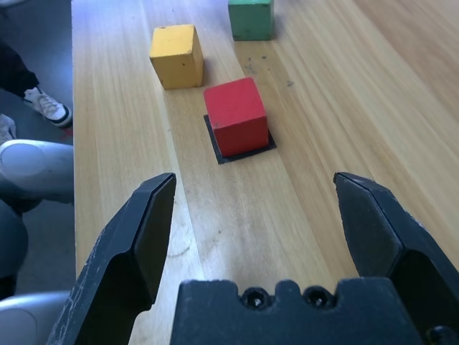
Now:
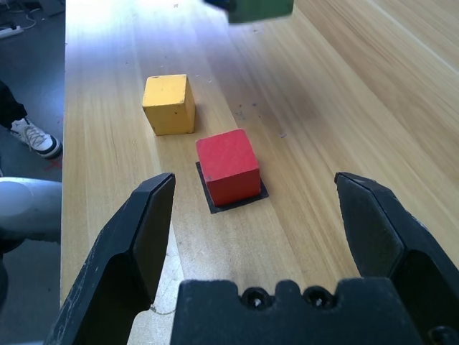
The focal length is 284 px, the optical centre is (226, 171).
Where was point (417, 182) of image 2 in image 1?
[429, 133]
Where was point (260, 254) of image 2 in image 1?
[266, 201]
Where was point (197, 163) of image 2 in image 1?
[205, 116]
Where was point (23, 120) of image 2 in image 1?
[35, 89]
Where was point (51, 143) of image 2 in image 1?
[64, 112]
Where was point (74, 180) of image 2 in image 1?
[84, 134]
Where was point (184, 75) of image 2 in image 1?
[192, 25]
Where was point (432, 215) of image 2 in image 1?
[443, 165]
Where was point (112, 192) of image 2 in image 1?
[121, 144]
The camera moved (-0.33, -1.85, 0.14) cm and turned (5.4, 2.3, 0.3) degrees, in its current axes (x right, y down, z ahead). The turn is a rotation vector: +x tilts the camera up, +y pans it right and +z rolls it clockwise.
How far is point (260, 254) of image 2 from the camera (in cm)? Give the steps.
In image 1: (266, 201)
Lens distortion: small
Corrected for the turn = (266, 201) rotated by (-5.4, -2.3, -0.3) degrees = (255, 228)
Shift in y = 228 - 254 = -26 px
Pixels from centre = 228 - 171 = 57 px
Depth = (focal length * move down - pixels from centre * move ahead) / shift = (284 * (-1.85) - 57 * 0.14) / (-26) = (-525.4 - 7.98) / (-26) = -533.38 / (-26) = 20.5 cm
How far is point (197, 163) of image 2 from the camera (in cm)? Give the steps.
In image 1: (205, 116)
Lens distortion: small
Corrected for the turn = (205, 116) rotated by (-5.4, -2.3, -0.3) degrees = (194, 143)
Shift in y = 143 - 163 = -20 px
Pixels from centre = 143 - 171 = -28 px
Depth = (focal length * move down - pixels from centre * move ahead) / shift = (284 * (-1.85) - (-28) * 0.14) / (-20) = (-525.4 - (-3.92)) / (-20) = -521.48 / (-20) = 26.1 cm
